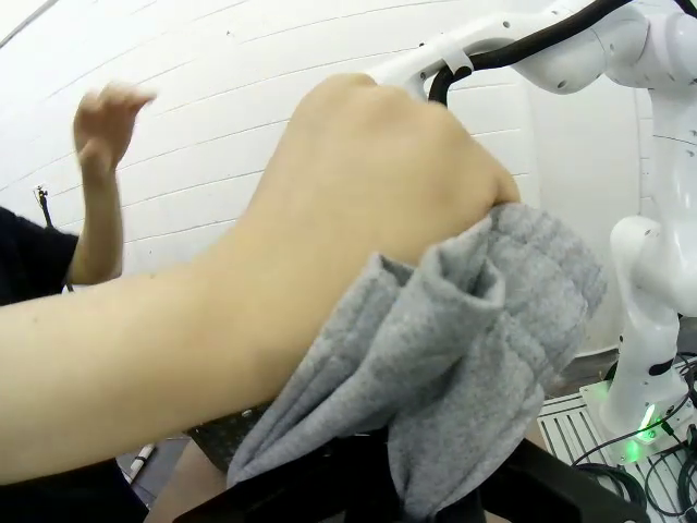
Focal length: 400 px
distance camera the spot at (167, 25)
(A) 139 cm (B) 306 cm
A
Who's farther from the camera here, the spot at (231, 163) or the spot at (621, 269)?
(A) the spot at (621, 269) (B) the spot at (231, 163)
B
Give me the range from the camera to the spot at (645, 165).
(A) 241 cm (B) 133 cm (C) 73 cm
B
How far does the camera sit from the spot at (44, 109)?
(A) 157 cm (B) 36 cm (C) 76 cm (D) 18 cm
A
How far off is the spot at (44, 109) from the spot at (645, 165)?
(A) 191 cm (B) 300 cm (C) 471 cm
B
